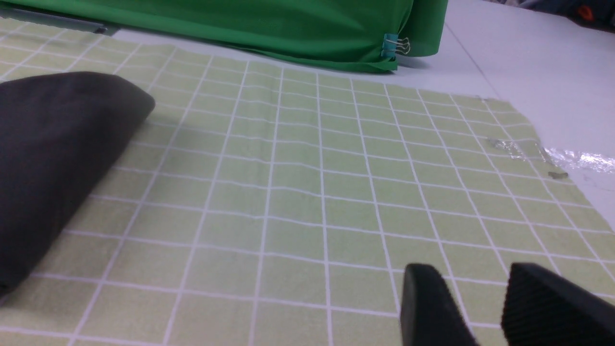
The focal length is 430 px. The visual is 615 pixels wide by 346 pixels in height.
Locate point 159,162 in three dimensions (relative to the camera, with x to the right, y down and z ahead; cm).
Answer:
(-13.7, -1.6, 38.1)

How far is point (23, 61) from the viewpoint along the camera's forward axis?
0.484 metres

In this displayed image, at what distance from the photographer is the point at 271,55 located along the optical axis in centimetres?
63.2

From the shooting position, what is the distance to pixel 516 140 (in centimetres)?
55.0

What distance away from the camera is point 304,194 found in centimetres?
38.2

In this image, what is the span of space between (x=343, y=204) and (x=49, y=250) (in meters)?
0.221

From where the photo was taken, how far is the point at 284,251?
322mm

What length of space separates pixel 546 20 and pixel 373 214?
1107mm

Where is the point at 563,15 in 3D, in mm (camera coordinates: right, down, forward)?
(722, -484, 1276)

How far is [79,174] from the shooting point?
1.017 ft

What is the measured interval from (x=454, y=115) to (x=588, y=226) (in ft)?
0.709

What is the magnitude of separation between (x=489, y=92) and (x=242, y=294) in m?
0.534

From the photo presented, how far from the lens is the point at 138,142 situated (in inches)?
15.69

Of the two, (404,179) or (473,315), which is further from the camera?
(404,179)

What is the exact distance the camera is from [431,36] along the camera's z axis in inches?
25.78

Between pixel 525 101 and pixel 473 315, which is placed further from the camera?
pixel 525 101

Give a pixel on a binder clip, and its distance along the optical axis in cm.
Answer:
(394, 44), 63.8 cm
